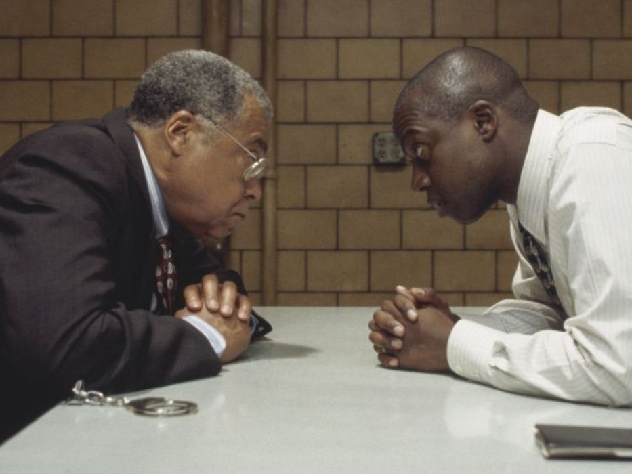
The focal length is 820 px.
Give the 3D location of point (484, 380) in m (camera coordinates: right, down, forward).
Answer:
(0.28, 0.24, 1.37)

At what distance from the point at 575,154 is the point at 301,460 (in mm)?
734

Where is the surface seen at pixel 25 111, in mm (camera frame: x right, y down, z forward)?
(-1285, -556, 3686)

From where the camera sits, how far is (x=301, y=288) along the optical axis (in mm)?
3641

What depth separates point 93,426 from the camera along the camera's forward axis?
1110 mm

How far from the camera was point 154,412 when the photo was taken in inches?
45.4

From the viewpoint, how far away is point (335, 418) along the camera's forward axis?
1.14m

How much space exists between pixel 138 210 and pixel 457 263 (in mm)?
2188

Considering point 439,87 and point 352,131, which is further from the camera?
point 352,131

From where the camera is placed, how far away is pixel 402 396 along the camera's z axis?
129cm

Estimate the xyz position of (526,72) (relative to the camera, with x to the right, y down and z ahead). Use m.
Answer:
(0.92, -0.72, 3.55)

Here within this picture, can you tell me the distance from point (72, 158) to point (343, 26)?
7.54ft

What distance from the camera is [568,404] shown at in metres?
1.25

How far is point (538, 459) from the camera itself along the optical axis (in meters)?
0.93

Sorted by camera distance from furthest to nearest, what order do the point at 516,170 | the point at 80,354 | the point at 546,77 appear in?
the point at 546,77
the point at 516,170
the point at 80,354

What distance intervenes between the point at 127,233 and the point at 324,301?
2110mm

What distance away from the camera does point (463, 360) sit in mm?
1411

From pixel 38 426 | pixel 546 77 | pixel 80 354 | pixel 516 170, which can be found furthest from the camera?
pixel 546 77

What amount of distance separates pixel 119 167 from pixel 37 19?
7.84ft

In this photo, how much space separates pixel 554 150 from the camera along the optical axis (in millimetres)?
1462

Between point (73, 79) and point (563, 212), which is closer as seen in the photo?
point (563, 212)

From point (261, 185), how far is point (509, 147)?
2.09 meters
